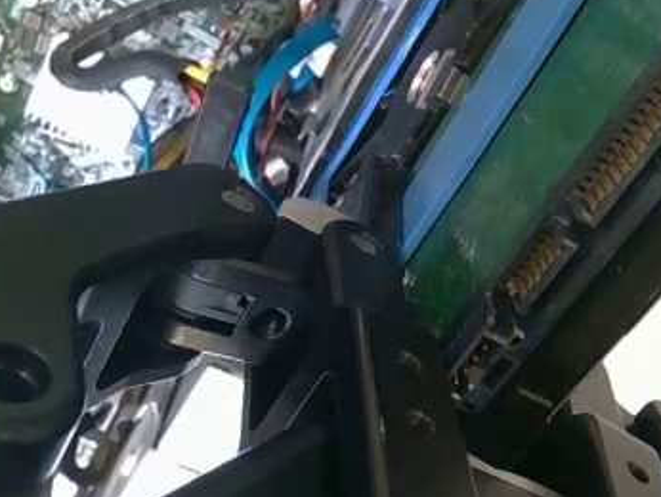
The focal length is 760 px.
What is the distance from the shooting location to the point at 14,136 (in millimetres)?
364

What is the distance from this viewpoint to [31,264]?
8.2 centimetres

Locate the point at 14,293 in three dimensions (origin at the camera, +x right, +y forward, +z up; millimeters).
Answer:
(-31, 78, -4)

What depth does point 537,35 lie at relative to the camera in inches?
4.69

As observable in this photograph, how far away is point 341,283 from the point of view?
0.337ft

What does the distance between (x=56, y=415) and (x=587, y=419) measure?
7.0 centimetres

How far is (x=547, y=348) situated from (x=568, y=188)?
0.91 inches

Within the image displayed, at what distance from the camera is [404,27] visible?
0.643ft

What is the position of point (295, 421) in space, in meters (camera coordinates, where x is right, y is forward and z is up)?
(-0.005, 0.103, -0.023)

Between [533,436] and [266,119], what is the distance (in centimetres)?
18.5

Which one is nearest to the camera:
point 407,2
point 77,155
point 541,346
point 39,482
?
point 39,482

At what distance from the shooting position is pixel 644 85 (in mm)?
92

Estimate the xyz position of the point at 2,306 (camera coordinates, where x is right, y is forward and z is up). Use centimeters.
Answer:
(-3.1, 7.6, -0.6)

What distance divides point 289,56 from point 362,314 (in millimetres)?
161

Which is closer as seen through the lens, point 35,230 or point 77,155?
point 35,230

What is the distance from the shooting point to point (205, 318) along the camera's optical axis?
0.107 m

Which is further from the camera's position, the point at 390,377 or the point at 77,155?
the point at 77,155

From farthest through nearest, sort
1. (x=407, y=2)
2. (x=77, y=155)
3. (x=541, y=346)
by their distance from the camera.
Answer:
(x=77, y=155), (x=407, y=2), (x=541, y=346)

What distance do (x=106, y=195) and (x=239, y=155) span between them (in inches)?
5.53

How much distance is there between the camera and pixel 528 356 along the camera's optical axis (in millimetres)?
107

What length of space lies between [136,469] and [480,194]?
0.630 feet

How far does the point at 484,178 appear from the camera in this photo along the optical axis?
12.3 cm
